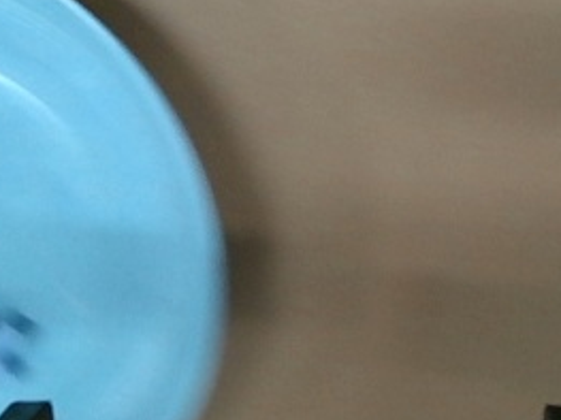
**How far is pixel (536,408) from me, looking through this camera?**
26.4 cm.

**I'm checking: pixel (286,382) further than 11 cm from the camera?**
Yes.

**I need to know: is pixel (536,131) nearer the camera than pixel (237,401) is?**
Yes.

**Give me the range from the camera to pixel (318,37).**
24.1 cm.

